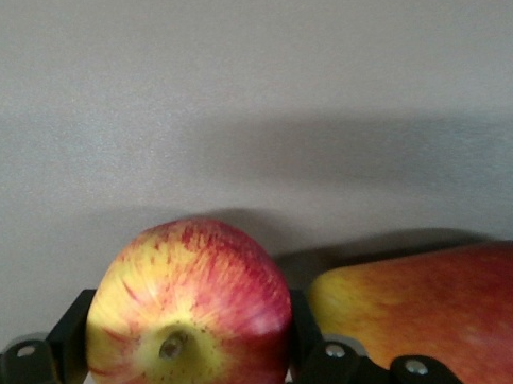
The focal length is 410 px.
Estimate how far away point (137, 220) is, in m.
0.194
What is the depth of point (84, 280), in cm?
19.9
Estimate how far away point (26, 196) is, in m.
0.200
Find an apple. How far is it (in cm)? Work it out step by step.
Position in the image: (188, 324)
Edges: (87, 318), (290, 318)
Span in pixels = 290 - 87 = 203 px
Actual span: about 6.3 cm
Distance from the camera = focal length * actual span / span in pixels = 410 * 6.3 / 203 = 12.7 cm
